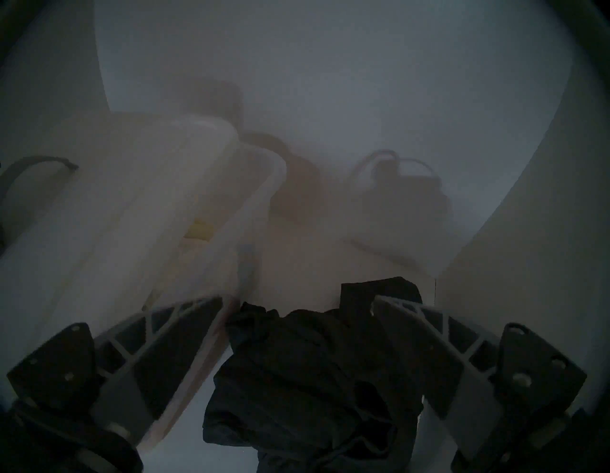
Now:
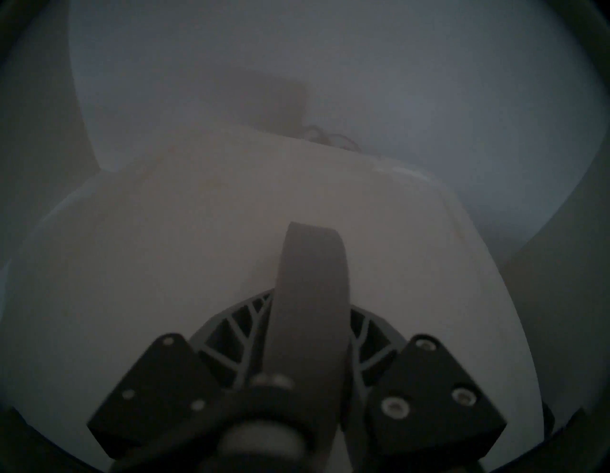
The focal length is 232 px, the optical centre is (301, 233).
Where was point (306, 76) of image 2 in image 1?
[237, 83]
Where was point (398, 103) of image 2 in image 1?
[302, 100]
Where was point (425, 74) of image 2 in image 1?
[317, 72]
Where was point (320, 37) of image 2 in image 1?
[241, 54]
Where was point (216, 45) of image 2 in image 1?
[183, 65]
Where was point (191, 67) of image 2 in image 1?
[171, 81]
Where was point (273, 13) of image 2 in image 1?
[211, 40]
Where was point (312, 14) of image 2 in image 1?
[234, 38]
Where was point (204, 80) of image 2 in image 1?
[179, 90]
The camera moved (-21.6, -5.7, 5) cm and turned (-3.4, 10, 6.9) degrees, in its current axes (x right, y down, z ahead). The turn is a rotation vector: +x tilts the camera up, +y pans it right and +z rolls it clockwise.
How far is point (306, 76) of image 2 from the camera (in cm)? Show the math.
Match in image 1: (237, 83)
Lens distortion: too large to triangulate
Depth ≈ 29.2 cm
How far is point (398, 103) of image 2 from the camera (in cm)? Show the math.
Match in image 1: (302, 100)
Lens distortion: too large to triangulate
Depth ≈ 29.1 cm
